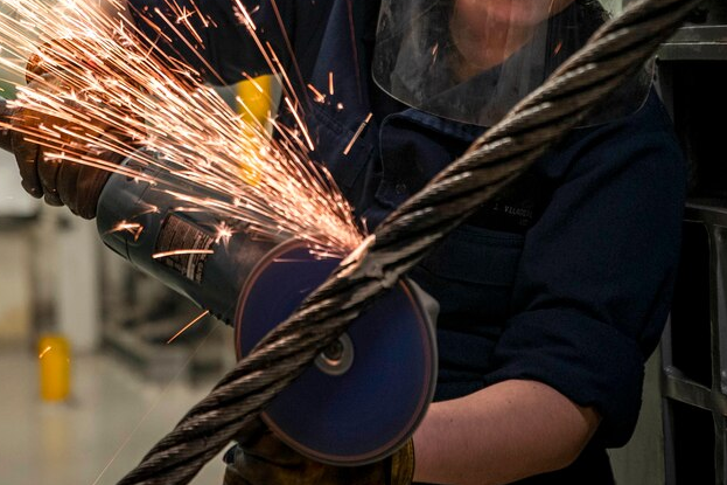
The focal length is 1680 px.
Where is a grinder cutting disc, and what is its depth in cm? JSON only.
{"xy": [349, 371], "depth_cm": 134.5}
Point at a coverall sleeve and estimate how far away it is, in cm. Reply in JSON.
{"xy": [600, 271], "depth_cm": 155.7}
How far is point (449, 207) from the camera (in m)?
1.222
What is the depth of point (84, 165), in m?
1.564
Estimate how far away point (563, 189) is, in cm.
160.3
